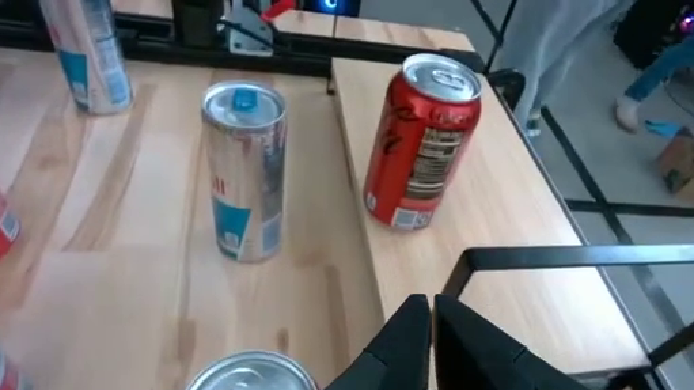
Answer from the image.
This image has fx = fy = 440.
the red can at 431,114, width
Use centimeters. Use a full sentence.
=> Edge to edge, the red can at 431,114 spans 6.0 cm.
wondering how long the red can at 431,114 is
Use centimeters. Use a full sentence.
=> Along its longest axis, the red can at 431,114 measures 12.8 cm.
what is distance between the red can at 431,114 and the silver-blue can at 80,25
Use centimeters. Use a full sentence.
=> The direct distance between the red can at 431,114 and the silver-blue can at 80,25 works out to 32.4 cm.
